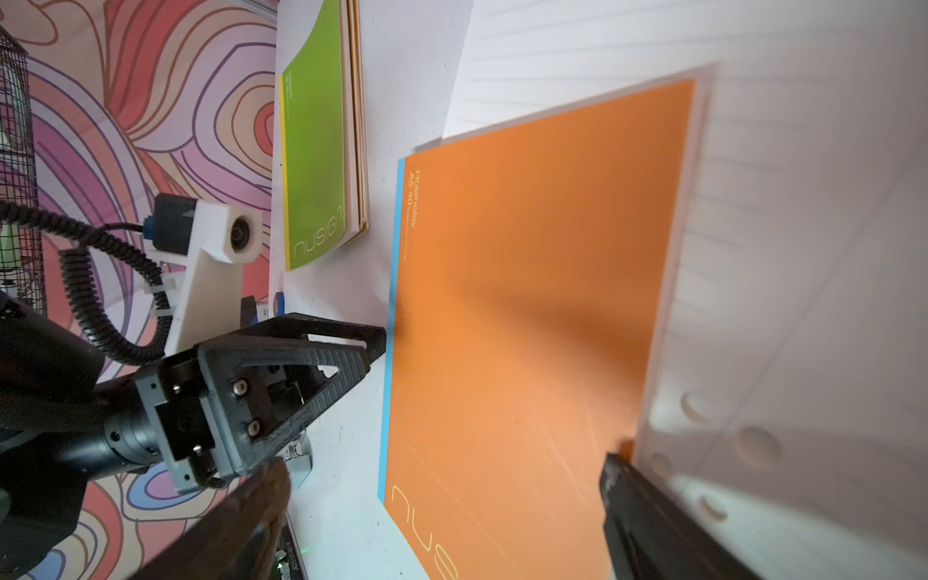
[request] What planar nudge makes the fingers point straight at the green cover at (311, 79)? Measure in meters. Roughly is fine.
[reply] I'd say 0.14 metres to the left and 0.12 metres up.
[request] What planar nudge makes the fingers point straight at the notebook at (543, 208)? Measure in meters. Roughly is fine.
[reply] I'd say 0.03 metres to the right and 0.06 metres up.
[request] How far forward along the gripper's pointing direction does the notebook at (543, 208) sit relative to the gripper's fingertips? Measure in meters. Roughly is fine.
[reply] About 0.06 metres, forward only.
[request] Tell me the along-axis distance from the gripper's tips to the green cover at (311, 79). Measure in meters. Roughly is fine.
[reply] 0.30 metres along the approach axis.
